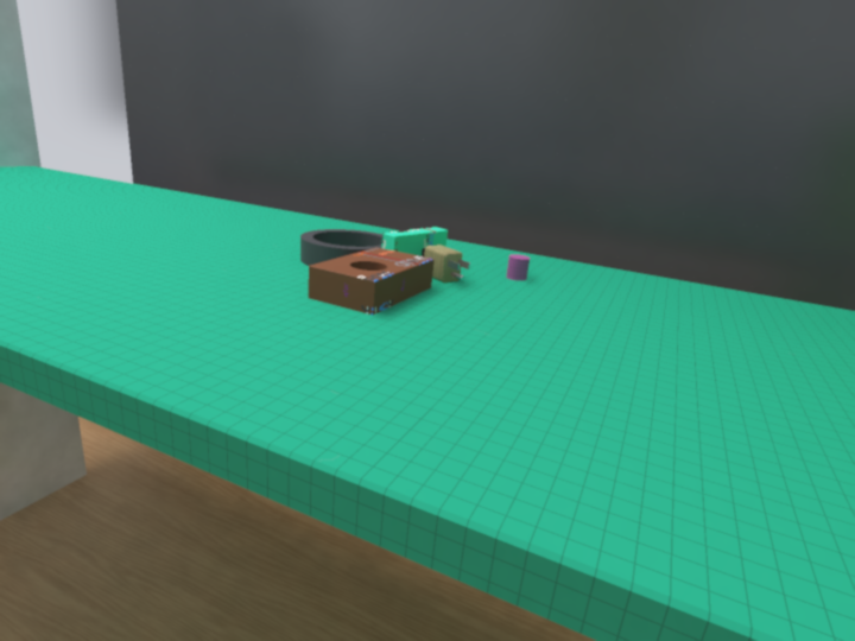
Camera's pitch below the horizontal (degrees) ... 20
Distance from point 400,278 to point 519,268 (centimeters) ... 16
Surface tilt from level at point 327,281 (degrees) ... 90
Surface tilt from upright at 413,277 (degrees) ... 0
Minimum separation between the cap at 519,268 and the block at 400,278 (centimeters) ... 10
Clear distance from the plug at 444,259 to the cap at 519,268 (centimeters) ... 6
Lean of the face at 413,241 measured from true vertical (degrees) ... 0
